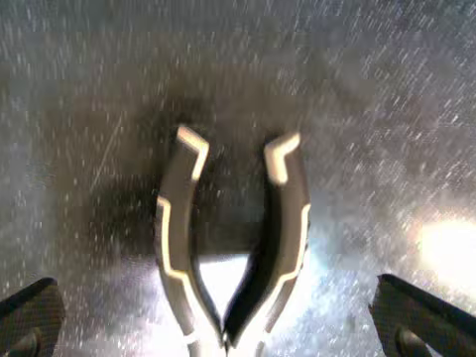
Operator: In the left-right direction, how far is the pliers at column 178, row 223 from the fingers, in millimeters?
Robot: Best guess: 12 millimeters to the left.
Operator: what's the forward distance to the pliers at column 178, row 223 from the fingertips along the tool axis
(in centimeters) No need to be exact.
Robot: Roughly 2 centimeters.
